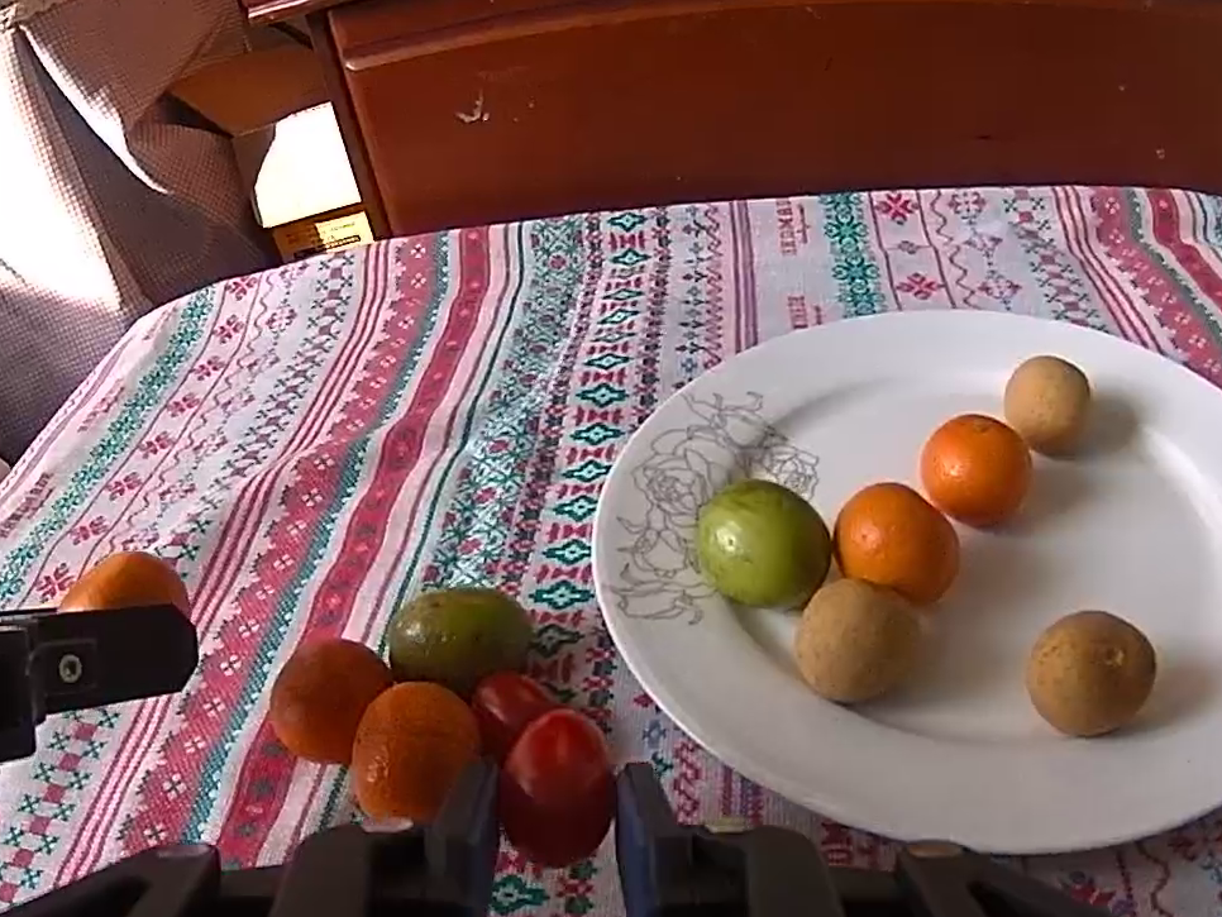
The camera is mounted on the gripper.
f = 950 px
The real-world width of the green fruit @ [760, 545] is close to 1.3 in.
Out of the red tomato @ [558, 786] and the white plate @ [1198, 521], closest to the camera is the red tomato.
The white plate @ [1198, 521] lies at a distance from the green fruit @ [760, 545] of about 5.1 in.
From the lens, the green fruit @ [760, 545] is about 8.4 in away.
